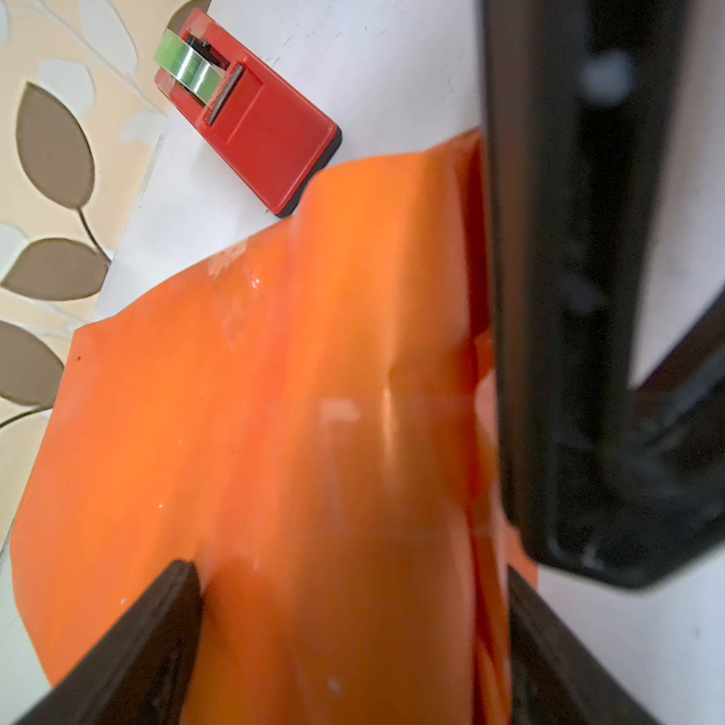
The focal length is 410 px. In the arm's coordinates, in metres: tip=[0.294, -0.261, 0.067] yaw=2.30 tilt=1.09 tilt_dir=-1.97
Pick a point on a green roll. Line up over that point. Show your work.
Green roll: pixel (177, 57)
Going straight down, the gripper lands at: (342, 594)
Error right in the picture: about -0.105 m
Error up in the picture: about 0.273 m
Picture right, in the arm's axes = (cos(yaw), sin(yaw)) = (cos(2.30), sin(2.30)) = (-0.666, 0.746)
Picture up, in the arm's axes = (-sin(yaw), cos(yaw)) = (-0.746, -0.666)
Move = error right * picture right + error up * picture up = -0.105 * (-0.666, 0.746) + 0.273 * (-0.746, -0.666) = (-0.134, -0.260) m
New position = tip + move = (0.294, -0.261) + (-0.134, -0.260) = (0.160, -0.521) m
Length of the move = sqrt((-0.134)^2 + (-0.260)^2) = 0.292 m
Lined up before moving (within 0.02 m)? 0.292 >= 0.02, so no
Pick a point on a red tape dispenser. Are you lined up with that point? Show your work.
Red tape dispenser: pixel (263, 125)
Going straight down, the gripper lands at: (342, 594)
Error right in the picture: about -0.058 m
Error up in the picture: about 0.209 m
Picture right, in the arm's axes = (cos(yaw), sin(yaw)) = (cos(2.30), sin(2.30)) = (-0.666, 0.746)
Picture up, in the arm's axes = (-sin(yaw), cos(yaw)) = (-0.746, -0.666)
Move = error right * picture right + error up * picture up = -0.058 * (-0.666, 0.746) + 0.209 * (-0.746, -0.666) = (-0.117, -0.182) m
New position = tip + move = (0.294, -0.261) + (-0.117, -0.182) = (0.177, -0.443) m
Length of the move = sqrt((-0.117)^2 + (-0.182)^2) = 0.216 m
Lined up (within 0.02 m)? 0.216 >= 0.02, so no
